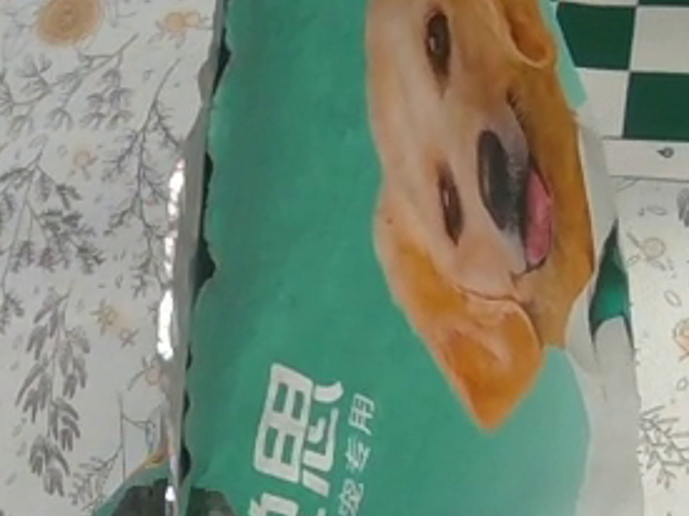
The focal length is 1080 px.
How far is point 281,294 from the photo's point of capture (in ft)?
0.55

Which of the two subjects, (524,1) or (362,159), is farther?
(524,1)

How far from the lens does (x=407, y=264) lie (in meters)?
0.20

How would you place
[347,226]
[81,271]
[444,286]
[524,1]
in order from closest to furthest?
1. [347,226]
2. [444,286]
3. [524,1]
4. [81,271]

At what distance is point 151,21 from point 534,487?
0.43m

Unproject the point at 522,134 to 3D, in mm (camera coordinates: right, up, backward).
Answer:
(41, 28, -268)

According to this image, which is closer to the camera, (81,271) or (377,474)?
(377,474)

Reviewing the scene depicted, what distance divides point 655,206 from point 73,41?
1.064 ft

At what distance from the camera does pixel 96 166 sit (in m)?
0.57

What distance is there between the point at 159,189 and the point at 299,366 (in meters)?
0.40

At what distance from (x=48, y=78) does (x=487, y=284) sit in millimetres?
433

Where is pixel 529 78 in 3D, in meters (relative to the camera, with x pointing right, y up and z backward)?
(0.042, 0.041, -0.269)

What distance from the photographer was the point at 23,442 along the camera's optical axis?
1.671 feet

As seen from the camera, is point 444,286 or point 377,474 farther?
point 444,286

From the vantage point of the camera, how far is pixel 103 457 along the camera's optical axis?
1.641 ft

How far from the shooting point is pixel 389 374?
0.20 metres

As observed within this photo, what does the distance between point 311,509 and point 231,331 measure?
0.04 metres

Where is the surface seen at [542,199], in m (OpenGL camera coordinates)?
(0.047, 0.013, -0.276)

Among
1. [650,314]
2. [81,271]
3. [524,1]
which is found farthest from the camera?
[81,271]

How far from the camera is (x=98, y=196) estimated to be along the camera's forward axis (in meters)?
0.56

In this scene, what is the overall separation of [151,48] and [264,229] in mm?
460

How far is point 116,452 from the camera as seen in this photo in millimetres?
501

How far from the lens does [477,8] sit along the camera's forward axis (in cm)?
24.9
